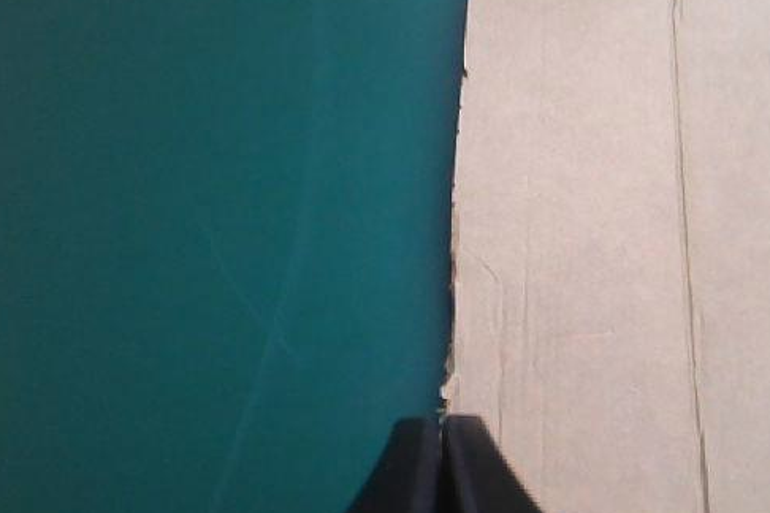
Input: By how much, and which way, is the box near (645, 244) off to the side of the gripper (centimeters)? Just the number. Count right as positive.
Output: 9
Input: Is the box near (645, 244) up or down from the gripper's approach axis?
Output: down
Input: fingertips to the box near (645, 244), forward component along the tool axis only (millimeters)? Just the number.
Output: 220
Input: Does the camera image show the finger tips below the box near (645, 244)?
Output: yes
